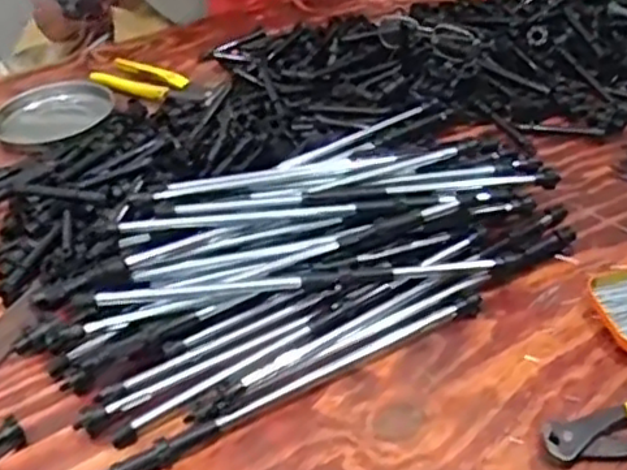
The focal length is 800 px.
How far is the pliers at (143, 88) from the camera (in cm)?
95.5
